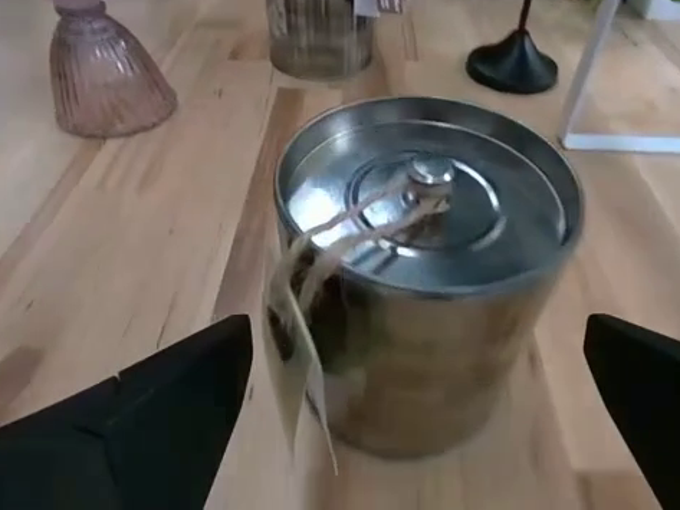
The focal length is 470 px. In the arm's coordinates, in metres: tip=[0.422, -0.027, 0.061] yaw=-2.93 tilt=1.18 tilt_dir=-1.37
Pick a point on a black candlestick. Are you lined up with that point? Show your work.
Black candlestick: pixel (508, 65)
Going straight down, the gripper lands at: (428, 333)
Offset right in the picture ≈ 0.079 m
Offset up in the picture ≈ 0.269 m
Picture right, in the arm's axes = (cos(yaw), sin(yaw)) = (cos(-2.93), sin(-2.93)) = (-0.978, -0.210)
Picture up, in the arm's axes = (-sin(yaw), cos(yaw)) = (0.210, -0.978)
Move = offset right × picture right + offset up × picture up = 0.079 × (-0.978, -0.210) + 0.269 × (0.210, -0.978) = (-0.021, -0.280) m
New position = tip + move = (0.422, -0.027) + (-0.021, -0.280) = (0.401, -0.307) m
Distance to move = √((-0.021)² + (-0.280)²) = 0.281 m
Lined up (within 0.02 m)? 0.281 ≥ 0.02, so no
